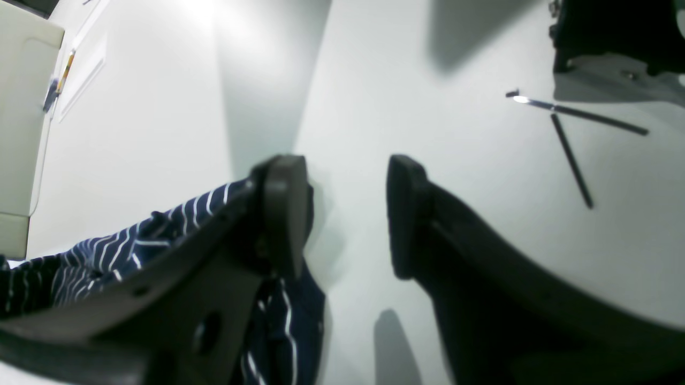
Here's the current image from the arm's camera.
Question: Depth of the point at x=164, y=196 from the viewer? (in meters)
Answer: About 0.354 meters.

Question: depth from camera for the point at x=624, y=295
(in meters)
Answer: About 0.137 meters.

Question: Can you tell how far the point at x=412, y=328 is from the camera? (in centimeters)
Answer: About 18.2 centimeters.

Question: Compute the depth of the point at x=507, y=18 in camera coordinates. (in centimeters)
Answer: About 18.9 centimeters.

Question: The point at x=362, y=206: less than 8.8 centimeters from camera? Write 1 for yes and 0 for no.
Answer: 0

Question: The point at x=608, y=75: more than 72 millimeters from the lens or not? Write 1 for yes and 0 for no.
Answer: 1

